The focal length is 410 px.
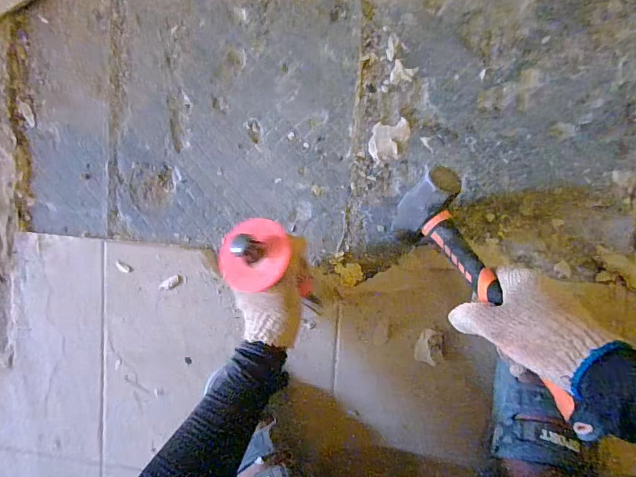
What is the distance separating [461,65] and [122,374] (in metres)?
0.609

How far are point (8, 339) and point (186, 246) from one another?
32.1 centimetres

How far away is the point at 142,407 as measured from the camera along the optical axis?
580 mm

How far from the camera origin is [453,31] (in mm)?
485

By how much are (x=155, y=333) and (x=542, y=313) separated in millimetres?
480

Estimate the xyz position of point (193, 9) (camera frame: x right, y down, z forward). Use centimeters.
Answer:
(-16.1, -29.4, 52.2)

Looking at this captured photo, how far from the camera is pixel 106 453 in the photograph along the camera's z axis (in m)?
0.592

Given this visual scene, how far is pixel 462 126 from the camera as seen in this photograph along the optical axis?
0.496 meters

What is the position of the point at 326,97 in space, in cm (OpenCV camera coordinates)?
(1.1, -17.6, 51.3)

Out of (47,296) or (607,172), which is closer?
(607,172)

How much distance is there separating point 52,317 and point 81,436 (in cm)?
18.2

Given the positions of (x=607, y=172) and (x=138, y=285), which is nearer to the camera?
(x=607, y=172)

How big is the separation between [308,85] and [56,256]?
1.414 ft

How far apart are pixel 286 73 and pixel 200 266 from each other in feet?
0.910

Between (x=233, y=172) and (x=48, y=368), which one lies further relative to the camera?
(x=48, y=368)

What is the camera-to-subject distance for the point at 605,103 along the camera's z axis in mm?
475

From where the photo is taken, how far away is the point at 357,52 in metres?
0.502

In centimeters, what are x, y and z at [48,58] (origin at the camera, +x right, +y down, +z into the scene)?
(-37.3, -24.8, 55.4)

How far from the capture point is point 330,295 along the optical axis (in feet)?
1.758

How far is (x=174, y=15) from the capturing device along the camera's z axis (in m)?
0.528

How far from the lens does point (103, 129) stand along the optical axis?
0.559 metres
